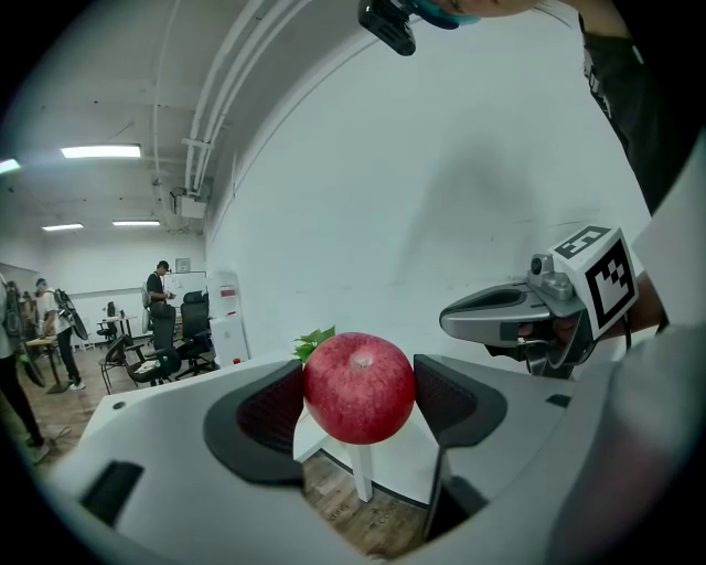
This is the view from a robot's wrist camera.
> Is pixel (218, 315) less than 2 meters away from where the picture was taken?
Yes.
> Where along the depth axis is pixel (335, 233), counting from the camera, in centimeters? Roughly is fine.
From where the picture was taken, pixel (335, 233) is about 56 centimeters away.
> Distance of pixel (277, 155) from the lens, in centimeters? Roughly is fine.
From the lens, pixel (277, 155) is about 85 centimeters away.
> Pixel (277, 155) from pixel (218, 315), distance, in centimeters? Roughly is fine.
The distance of pixel (277, 155) from pixel (218, 315) is about 145 centimeters.
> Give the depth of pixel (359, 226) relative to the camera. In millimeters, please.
Seen from the camera, pixel (359, 226) lies at a depth of 502 millimeters.
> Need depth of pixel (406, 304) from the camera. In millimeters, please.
The estimated depth of pixel (406, 304) from the camera is 420 millimeters.
